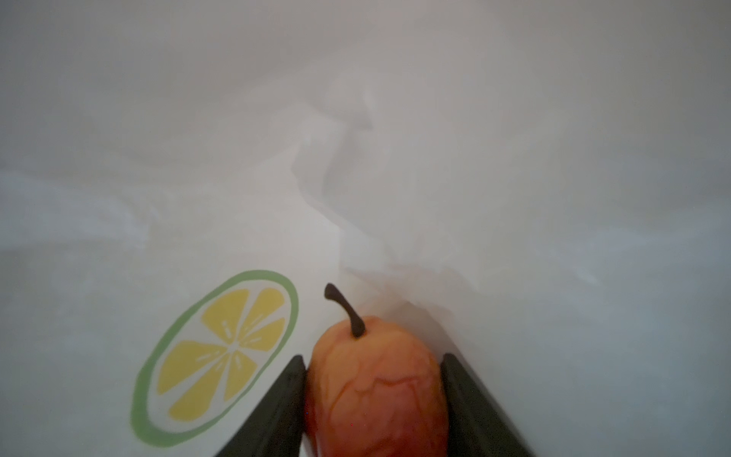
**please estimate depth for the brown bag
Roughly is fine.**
The camera can't see the brown bag from here.

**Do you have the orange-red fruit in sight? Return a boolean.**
true

